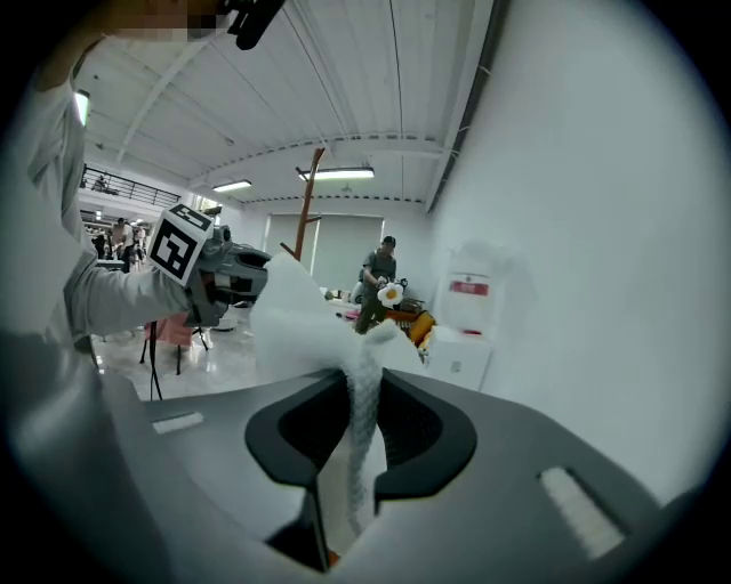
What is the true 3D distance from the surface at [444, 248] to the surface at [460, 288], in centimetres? 154 cm
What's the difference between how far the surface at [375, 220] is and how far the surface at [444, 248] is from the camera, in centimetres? 188 cm
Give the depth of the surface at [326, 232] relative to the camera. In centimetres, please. 434 cm
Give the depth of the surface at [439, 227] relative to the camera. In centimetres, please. 267 cm
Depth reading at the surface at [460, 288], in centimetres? 79 cm
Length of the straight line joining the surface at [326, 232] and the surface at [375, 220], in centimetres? 132 cm
